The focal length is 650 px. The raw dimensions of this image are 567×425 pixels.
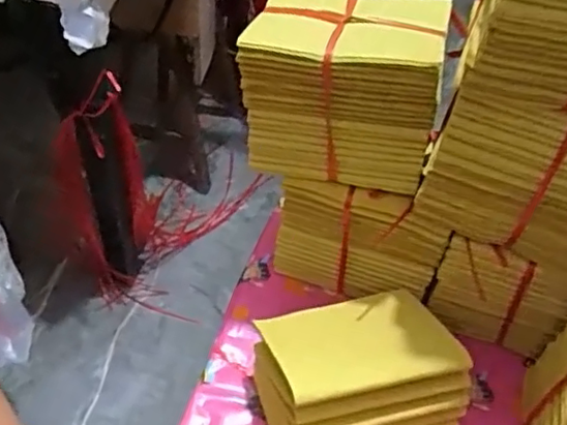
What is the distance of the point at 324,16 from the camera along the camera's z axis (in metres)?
0.555

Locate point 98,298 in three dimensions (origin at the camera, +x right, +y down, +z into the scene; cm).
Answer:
(-45.1, 20.9, 155.9)

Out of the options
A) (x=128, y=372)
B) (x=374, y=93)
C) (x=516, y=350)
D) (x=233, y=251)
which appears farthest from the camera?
(x=233, y=251)

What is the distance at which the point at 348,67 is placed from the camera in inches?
21.30

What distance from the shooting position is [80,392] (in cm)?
139.3

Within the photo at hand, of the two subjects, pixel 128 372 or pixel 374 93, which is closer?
pixel 374 93

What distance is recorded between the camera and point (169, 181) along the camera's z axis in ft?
5.921

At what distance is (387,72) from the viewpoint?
1.747 feet

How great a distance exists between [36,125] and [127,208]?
552 mm

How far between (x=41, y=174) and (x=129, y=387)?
0.753 metres

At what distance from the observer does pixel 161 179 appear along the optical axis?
1.802 meters

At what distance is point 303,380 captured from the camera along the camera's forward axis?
0.526 m

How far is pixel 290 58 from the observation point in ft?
1.775

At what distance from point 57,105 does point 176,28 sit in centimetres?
39.9

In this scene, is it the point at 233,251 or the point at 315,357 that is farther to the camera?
the point at 233,251

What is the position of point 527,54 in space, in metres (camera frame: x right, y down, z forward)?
(0.165, -0.107, 0.463)

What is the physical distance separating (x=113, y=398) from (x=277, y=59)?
107.6 centimetres

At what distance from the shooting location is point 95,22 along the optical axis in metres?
1.062

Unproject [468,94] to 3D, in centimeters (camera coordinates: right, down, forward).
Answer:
(13.6, -8.7, 50.0)

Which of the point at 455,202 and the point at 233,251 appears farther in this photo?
the point at 233,251

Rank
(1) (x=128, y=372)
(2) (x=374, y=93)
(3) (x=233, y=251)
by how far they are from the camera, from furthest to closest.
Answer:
(3) (x=233, y=251)
(1) (x=128, y=372)
(2) (x=374, y=93)

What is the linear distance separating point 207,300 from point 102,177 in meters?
0.414

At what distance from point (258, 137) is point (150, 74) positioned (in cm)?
107.4
